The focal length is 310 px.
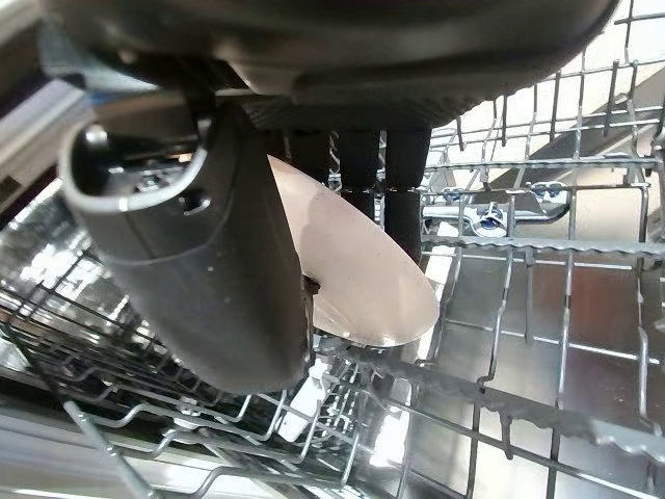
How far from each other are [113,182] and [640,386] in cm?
20.5

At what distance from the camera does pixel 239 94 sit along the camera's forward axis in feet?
0.174

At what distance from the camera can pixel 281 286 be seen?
67 millimetres

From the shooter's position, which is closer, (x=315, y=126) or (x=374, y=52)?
(x=374, y=52)

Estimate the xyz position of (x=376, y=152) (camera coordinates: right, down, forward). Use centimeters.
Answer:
(1.9, -4.4, 13.0)

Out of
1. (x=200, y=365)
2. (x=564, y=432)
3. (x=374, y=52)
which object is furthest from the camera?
(x=564, y=432)

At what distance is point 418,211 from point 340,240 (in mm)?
61

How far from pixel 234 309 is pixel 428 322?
0.335 feet

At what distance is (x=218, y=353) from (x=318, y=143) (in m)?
0.084

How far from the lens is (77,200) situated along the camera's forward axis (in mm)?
45

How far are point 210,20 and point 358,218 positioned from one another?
59 mm

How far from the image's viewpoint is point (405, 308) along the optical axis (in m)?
0.126

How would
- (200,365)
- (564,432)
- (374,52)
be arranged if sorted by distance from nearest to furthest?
1. (374,52)
2. (200,365)
3. (564,432)

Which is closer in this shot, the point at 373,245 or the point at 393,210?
the point at 373,245

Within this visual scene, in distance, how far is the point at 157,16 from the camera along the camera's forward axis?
1.47 inches

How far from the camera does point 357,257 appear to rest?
0.100 metres

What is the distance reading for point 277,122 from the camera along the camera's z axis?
0.073 m

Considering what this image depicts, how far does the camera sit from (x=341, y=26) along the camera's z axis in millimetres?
41

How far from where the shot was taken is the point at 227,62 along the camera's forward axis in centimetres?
4.6

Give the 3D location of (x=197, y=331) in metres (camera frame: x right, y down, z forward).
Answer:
(-0.027, 0.014, 0.063)

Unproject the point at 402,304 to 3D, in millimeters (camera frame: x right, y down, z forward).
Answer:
(28, 18, 124)

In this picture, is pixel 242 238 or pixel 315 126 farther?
pixel 315 126

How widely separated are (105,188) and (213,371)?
0.152 ft
